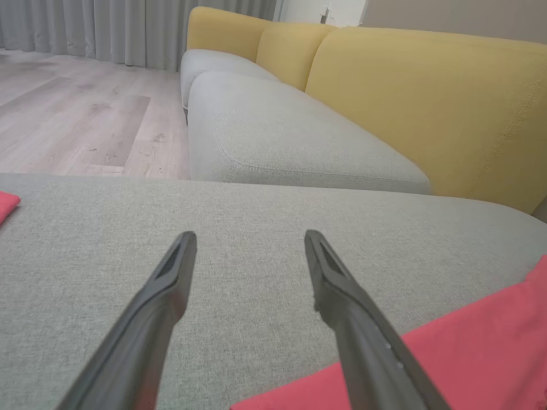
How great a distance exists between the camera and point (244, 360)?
165 millimetres

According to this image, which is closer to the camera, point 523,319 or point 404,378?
point 404,378

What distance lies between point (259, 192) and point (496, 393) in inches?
11.21

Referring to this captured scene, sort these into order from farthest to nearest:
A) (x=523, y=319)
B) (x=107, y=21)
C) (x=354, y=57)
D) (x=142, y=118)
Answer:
(x=107, y=21) > (x=142, y=118) > (x=354, y=57) > (x=523, y=319)

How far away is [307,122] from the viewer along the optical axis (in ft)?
2.610

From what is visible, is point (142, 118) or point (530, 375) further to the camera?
point (142, 118)

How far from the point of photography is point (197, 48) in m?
2.364

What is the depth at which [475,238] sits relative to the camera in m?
0.381

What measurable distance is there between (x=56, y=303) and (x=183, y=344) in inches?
3.50

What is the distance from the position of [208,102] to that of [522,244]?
33.24 inches

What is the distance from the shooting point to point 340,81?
4.105 feet

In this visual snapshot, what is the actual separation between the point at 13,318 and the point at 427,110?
3.121ft

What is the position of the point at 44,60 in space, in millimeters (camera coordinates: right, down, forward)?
(-2158, -1380, 2439)

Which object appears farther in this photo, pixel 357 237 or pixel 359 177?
pixel 359 177

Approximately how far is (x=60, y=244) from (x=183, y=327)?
0.425 ft

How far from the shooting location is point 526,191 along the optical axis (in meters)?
0.733

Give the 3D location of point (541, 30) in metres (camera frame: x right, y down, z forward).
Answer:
(0.775, -0.507, 0.841)

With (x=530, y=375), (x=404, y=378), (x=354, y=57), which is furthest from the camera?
(x=354, y=57)

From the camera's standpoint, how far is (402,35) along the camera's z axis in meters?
0.985

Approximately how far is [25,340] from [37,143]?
1.324m

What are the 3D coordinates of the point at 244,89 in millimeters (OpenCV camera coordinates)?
(-107, -430, 1047)

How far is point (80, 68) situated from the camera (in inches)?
95.07

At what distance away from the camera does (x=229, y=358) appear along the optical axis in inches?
6.46
